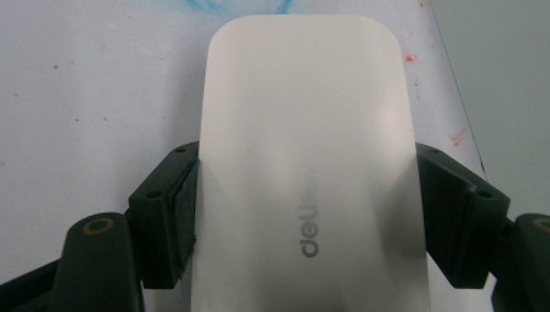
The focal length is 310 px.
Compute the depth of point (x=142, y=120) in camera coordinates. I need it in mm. 109 mm
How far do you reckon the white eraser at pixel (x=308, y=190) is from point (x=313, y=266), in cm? 1.9 cm
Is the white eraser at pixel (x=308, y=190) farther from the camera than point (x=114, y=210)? Nope
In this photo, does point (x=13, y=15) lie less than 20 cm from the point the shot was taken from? Yep
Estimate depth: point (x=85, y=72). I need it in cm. 10.8 cm
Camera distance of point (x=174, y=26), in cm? 11.9 cm
